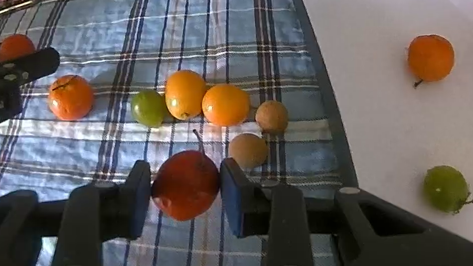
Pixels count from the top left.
how wide would u say the red stemmed fruit is
[cm] roughly 2.6 cm
Checking: how far is the red stemmed fruit from my camera right now? [cm] roughly 12.8 cm
